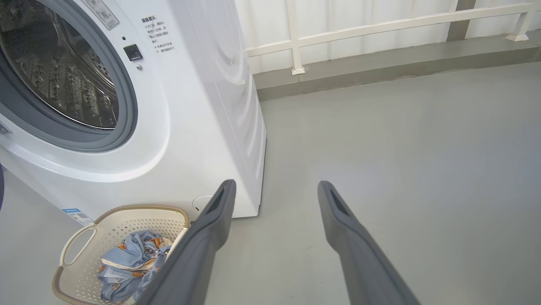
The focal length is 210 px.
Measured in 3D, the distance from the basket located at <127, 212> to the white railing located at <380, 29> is 1.291 metres.
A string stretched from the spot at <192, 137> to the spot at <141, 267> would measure 0.349 metres.
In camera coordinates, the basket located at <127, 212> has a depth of 0.561 metres.
